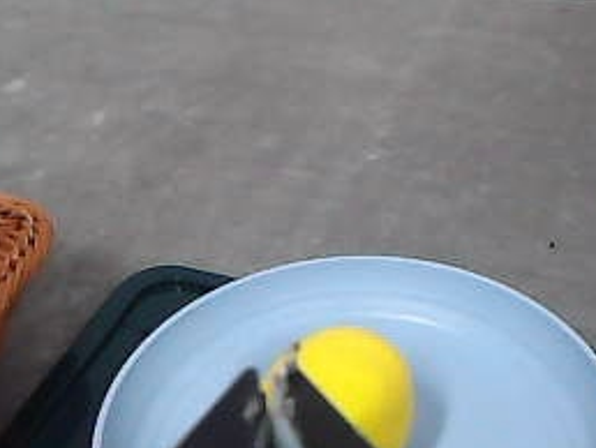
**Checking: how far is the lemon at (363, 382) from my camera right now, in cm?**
roughly 37.3 centimeters

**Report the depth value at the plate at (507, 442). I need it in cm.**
roughly 40.6 centimeters

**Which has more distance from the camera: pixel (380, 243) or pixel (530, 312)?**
pixel (380, 243)

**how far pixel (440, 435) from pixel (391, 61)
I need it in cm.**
roughly 32.9 centimeters

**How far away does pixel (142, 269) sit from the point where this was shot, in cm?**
roughly 52.3 centimeters

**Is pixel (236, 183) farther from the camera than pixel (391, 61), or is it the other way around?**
pixel (391, 61)

